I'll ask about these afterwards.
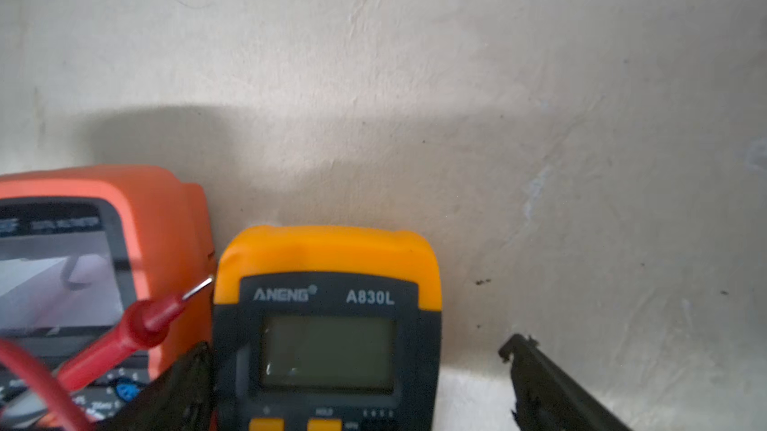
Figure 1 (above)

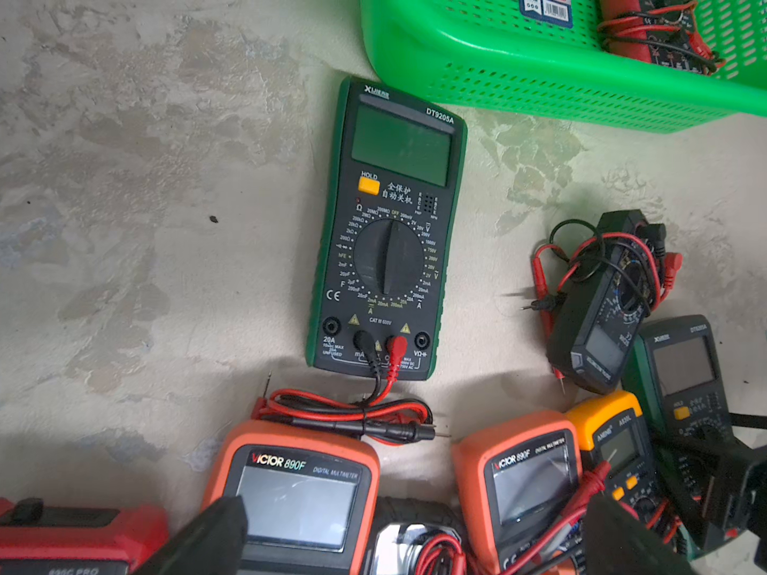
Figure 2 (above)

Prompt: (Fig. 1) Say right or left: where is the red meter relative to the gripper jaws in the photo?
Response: Left.

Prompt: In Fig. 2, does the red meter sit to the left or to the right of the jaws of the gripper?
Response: Left.

